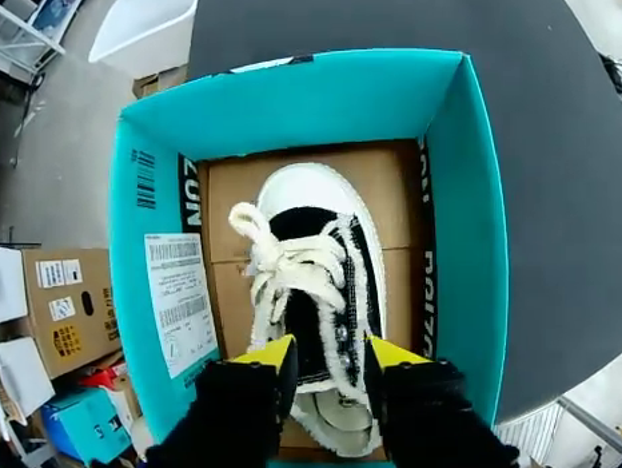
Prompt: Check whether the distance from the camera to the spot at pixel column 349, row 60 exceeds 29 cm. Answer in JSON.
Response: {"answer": false}

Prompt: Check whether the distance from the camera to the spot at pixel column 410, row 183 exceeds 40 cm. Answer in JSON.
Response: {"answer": false}

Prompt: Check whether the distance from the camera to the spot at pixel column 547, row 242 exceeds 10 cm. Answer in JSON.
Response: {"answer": true}

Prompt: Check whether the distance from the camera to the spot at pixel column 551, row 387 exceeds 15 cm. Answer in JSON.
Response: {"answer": true}

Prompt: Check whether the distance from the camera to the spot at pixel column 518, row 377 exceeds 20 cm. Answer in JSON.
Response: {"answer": true}

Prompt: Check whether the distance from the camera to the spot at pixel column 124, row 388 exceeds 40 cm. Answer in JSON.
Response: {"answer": true}

